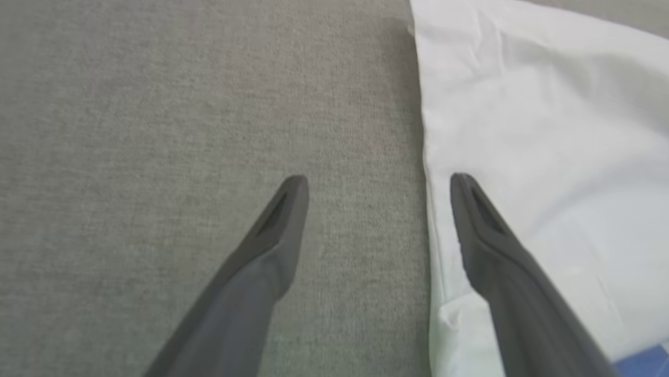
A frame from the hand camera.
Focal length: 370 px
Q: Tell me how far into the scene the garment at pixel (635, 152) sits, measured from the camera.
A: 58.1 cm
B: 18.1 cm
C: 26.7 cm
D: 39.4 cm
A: B
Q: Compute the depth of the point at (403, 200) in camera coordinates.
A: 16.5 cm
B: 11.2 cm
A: A
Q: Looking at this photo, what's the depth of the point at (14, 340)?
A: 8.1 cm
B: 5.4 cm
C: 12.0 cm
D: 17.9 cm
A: C
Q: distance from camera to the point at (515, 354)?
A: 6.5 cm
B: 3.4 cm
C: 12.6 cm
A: A
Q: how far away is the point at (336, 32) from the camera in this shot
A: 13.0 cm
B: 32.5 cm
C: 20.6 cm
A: C
